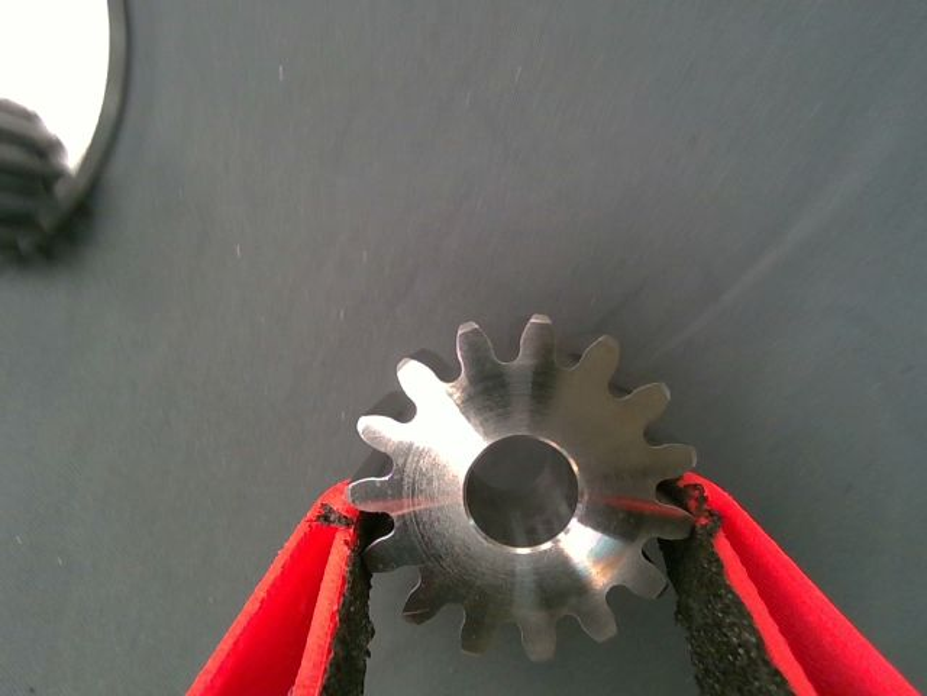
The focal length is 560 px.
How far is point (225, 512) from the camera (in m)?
0.15
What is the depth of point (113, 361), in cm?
14.7
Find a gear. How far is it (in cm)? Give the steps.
Position in the image: (532, 398)
Edges: (507, 621), (541, 317)
Apparent size = √((541 − 507)² + (621 − 317)²) = 306 px
Physical size ≈ 4.3 cm
Depth = focal length × physical size / apparent size = 560 × 4.3 / 306 = 7.9 cm
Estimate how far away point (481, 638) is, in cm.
7.8
